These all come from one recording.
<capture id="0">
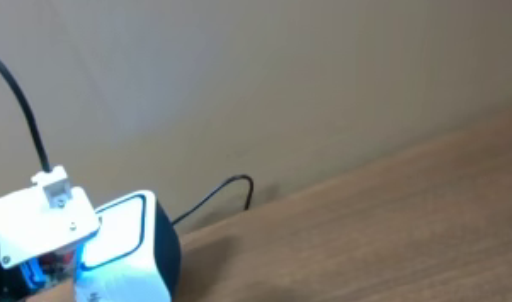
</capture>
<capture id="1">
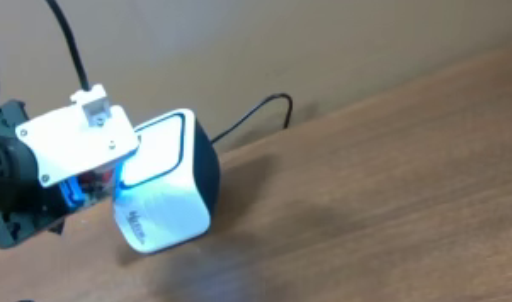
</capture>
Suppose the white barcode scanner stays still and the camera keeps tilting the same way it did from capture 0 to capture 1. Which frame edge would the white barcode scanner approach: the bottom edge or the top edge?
the top edge
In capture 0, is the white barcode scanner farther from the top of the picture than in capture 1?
yes
